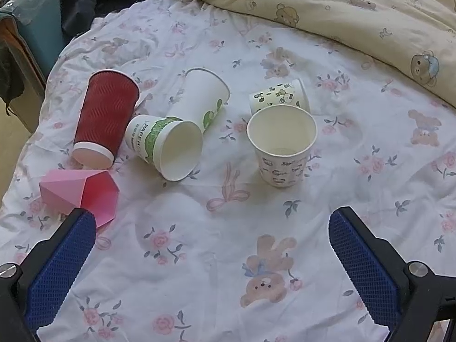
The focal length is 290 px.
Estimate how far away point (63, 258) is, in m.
0.081
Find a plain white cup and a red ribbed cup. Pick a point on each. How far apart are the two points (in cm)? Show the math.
Plain white cup: at (281, 131), depth ≈ 28.8 cm
Red ribbed cup: at (111, 96), depth ≈ 38.8 cm
Gap across the image ≈ 22.0 cm
Depth gap = 38.8 - 28.8 = 10.0 cm
Total distance = sqrt(gap across the image^2 + depth gap^2) = sqrt(22.0^2 + 10.0^2) = 24.2 cm
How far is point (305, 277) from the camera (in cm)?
22.9
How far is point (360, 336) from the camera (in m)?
0.169
